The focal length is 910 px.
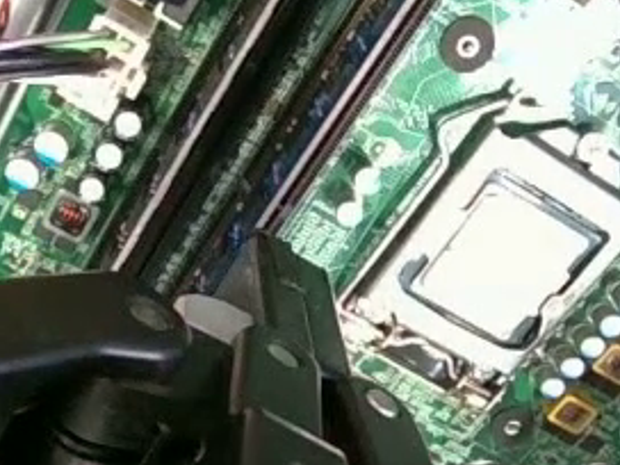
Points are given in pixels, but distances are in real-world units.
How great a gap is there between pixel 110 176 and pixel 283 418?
0.118 metres

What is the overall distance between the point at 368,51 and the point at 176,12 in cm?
4.1

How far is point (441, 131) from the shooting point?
0.217 metres

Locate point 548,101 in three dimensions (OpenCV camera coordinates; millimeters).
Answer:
(54, -29, 218)

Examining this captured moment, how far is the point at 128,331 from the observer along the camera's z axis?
0.363 ft

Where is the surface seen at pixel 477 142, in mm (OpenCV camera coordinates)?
(38, -20, 218)

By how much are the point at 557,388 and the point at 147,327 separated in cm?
15.6

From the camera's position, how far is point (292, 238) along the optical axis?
0.751ft

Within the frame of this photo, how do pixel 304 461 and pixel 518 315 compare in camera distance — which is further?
pixel 518 315

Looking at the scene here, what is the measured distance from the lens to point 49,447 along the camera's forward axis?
0.108 meters

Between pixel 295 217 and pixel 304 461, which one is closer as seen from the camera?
pixel 304 461

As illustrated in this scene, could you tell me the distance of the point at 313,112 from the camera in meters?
0.207

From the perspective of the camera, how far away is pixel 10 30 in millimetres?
206

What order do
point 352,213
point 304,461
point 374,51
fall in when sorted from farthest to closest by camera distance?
point 352,213 > point 374,51 > point 304,461

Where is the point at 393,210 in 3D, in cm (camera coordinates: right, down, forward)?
(2.0, -0.5, 22.7)

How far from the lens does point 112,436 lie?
10.9 cm

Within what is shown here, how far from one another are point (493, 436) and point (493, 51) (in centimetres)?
10.7

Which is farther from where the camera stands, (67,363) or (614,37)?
(614,37)

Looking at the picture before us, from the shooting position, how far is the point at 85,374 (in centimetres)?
10.5

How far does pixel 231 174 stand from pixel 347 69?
0.116 feet

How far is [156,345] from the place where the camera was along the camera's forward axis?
11.2 cm

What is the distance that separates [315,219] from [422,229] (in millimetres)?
26

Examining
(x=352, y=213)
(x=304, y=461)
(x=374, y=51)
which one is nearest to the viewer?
(x=304, y=461)
